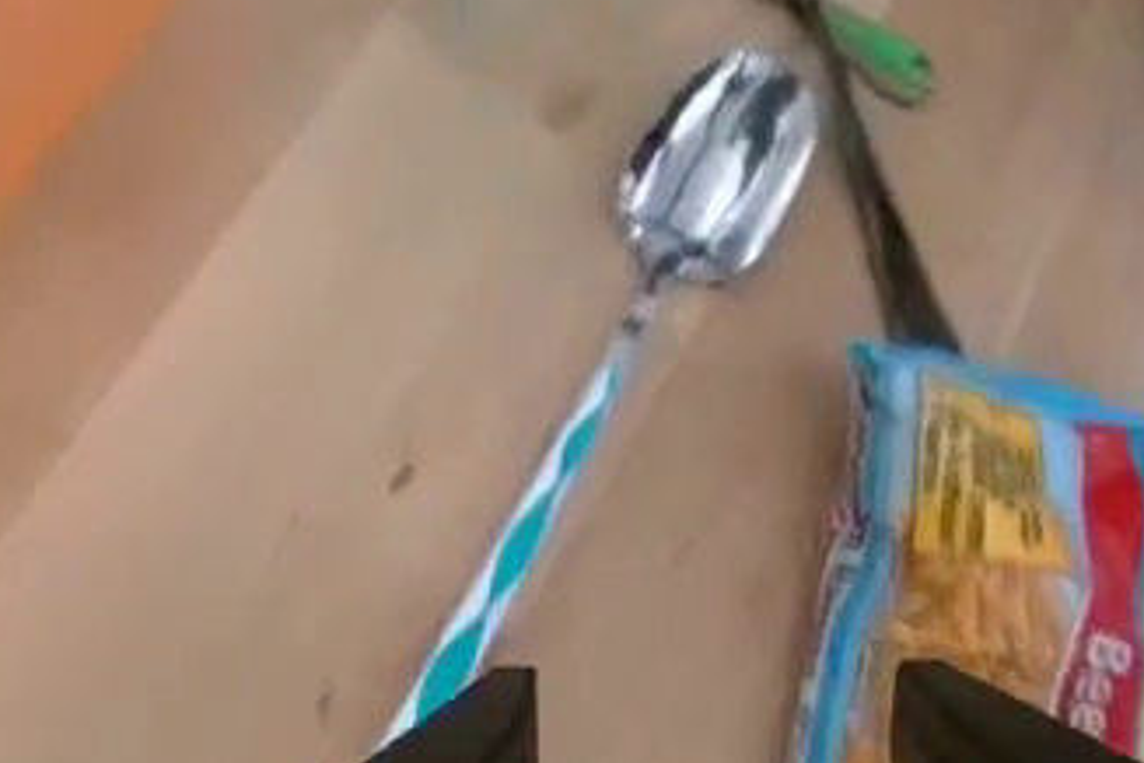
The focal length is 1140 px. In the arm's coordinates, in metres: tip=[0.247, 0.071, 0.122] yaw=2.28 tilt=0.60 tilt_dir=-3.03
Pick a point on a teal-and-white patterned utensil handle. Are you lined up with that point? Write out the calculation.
Teal-and-white patterned utensil handle: pixel (467, 642)
Going straight down, the gripper lands at: (427, 679)
Offset right in the picture ~ 0.008 m
Offset up in the picture ~ 0.008 m
Picture right, in the arm's axes = (cos(yaw), sin(yaw)) = (cos(2.28), sin(2.28)) = (-0.651, 0.759)
Picture up, in the arm's axes = (-sin(yaw), cos(yaw)) = (-0.759, -0.651)
Move = offset right * picture right + offset up * picture up = 0.008 * (-0.651, 0.759) + 0.008 * (-0.759, -0.651) = (-0.011, 0.001) m
Target = tip + move = (0.247, 0.071) + (-0.011, 0.001) = (0.236, 0.072) m
Length of the move = sqrt((-0.011)**2 + 0.001**2) = 0.011 m
Lined up (within 0.02 m)? 0.011 < 0.02, so yes
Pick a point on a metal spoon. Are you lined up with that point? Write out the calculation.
Metal spoon: pixel (722, 155)
Going straight down, the gripper lands at: (427, 679)
Offset right in the picture ~ 0.061 m
Offset up in the picture ~ 0.116 m
Picture right, in the arm's axes = (cos(yaw), sin(yaw)) = (cos(2.28), sin(2.28)) = (-0.651, 0.759)
Picture up, in the arm's axes = (-sin(yaw), cos(yaw)) = (-0.759, -0.651)
Move = offset right * picture right + offset up * picture up = 0.061 * (-0.651, 0.759) + 0.116 * (-0.759, -0.651) = (-0.128, -0.029) m
Target = tip + move = (0.247, 0.071) + (-0.128, -0.029) = (0.119, 0.042) m
Length of the move = sqrt((-0.128)**2 + (-0.029)**2) = 0.131 m
Lined up (within 0.02 m)? 0.131 >= 0.02, so no
